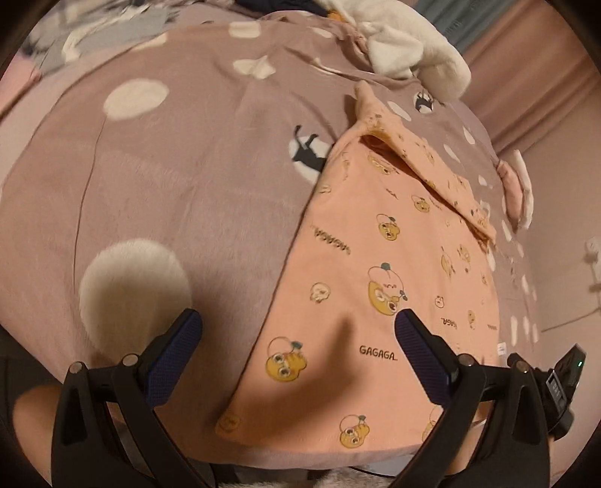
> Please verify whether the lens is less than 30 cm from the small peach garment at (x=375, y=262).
Yes
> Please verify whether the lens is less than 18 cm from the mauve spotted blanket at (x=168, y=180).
Yes
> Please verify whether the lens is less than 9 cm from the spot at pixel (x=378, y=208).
No
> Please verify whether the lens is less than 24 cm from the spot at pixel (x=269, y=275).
Yes
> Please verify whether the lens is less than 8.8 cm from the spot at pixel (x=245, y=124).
No
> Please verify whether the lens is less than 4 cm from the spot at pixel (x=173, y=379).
No
